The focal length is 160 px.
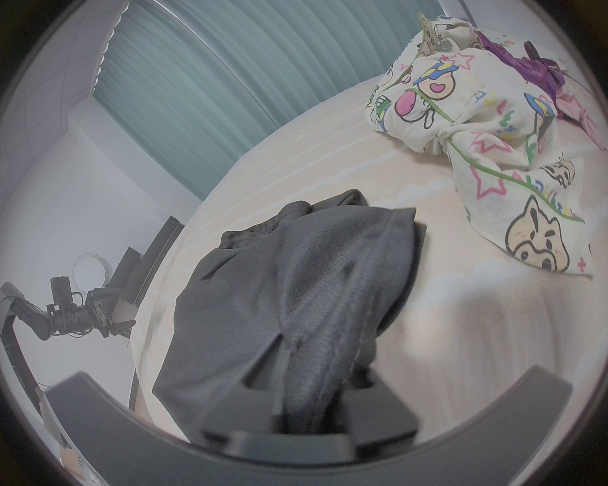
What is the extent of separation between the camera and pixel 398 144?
159mm

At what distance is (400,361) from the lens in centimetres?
6.3

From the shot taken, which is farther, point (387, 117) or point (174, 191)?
point (174, 191)

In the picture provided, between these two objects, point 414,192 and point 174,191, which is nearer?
point 414,192

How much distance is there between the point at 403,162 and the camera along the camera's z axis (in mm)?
138

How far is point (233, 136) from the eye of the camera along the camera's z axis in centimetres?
138.3

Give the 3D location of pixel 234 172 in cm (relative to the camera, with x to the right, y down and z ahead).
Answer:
(-37.1, -37.8, 79.5)

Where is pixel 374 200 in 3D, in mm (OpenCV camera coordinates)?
(61, -37, 134)

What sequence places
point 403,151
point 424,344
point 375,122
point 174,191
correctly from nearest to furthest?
point 424,344 → point 403,151 → point 375,122 → point 174,191

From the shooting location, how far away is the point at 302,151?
33.0cm

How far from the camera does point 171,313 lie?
0.871ft

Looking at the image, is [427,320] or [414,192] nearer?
[427,320]

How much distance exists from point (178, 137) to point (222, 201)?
1.768 metres

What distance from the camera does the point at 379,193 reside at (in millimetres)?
135

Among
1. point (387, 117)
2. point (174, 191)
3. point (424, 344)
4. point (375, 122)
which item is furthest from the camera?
point (174, 191)

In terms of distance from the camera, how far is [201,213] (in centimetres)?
67.6

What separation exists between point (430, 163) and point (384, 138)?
94 mm

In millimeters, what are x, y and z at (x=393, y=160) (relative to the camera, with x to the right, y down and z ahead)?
(95, -88, 149)

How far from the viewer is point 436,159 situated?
0.114 meters

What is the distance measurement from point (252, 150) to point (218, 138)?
0.838 meters

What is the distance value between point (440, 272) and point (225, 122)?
185.7 centimetres

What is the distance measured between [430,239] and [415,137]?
0.079 m

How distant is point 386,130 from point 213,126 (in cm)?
184.3
